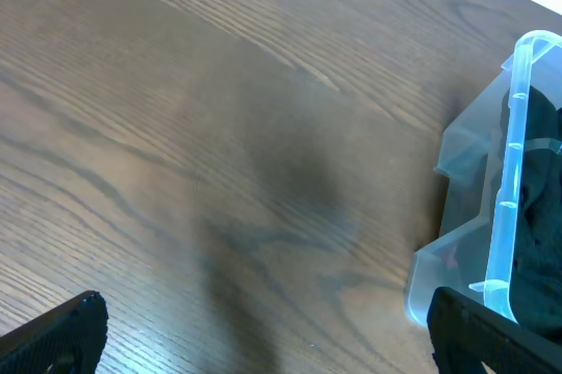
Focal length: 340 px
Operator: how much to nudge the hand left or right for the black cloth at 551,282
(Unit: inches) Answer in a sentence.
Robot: The lateral move that lines the hand up with the black cloth at 551,282 is 7.7 in right.
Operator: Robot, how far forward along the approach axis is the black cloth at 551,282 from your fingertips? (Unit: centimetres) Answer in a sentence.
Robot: For the fingertips to be even with the black cloth at 551,282, the arm must advance 10.5 cm.
